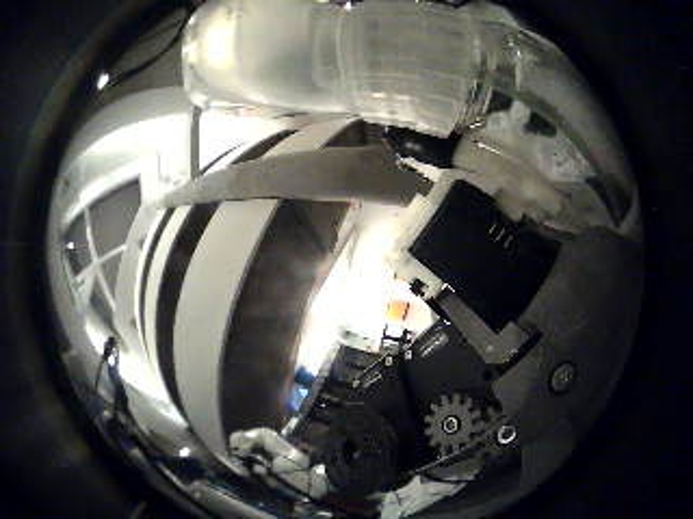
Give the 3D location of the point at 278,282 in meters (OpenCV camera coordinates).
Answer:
(-0.933, 0.375, 2.193)

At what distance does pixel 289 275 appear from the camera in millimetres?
2386

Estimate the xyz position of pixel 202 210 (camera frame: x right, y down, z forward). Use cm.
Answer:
(-276.0, -86.6, 248.1)

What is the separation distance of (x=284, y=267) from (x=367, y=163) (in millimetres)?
1700

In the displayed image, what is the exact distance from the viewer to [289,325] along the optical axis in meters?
2.62

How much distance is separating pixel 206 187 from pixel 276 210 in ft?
5.47

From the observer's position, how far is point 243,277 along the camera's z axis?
162.8 centimetres

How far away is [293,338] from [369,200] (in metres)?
2.75

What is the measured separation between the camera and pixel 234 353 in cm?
156.7

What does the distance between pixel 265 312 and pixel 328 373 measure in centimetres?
230.0

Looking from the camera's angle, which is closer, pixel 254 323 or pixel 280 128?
pixel 254 323

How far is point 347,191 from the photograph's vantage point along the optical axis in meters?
1.60

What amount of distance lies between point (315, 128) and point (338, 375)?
18.443 ft

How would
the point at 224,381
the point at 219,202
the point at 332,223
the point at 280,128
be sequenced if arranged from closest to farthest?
the point at 224,381 → the point at 219,202 → the point at 332,223 → the point at 280,128

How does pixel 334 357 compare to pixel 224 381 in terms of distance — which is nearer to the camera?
pixel 224 381

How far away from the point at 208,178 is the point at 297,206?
172.5 centimetres

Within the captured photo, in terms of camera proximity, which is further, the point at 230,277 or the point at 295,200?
the point at 295,200

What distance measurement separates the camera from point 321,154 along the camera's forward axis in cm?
151.5

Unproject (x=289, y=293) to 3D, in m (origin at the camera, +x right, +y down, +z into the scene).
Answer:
(-0.874, 0.589, 2.467)

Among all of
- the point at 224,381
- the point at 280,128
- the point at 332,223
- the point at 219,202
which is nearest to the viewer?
the point at 224,381

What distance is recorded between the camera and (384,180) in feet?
4.71

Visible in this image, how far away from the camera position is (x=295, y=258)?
2446 millimetres

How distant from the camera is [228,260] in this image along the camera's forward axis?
5.639 ft
